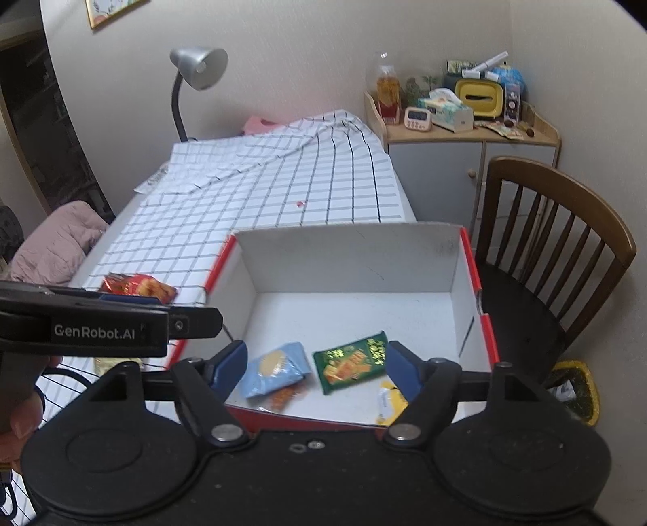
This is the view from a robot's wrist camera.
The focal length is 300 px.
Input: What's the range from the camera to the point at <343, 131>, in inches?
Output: Maybe 32.0 in.
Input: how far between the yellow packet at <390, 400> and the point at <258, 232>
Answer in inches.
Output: My estimate is 9.6 in.
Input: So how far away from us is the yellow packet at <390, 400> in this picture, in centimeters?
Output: About 26.4 cm.
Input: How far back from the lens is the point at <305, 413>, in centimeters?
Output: The camera is 30.1 cm from the point at <305, 413>.
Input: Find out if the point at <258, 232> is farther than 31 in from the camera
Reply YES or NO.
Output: NO
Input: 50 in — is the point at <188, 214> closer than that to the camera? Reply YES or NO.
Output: YES
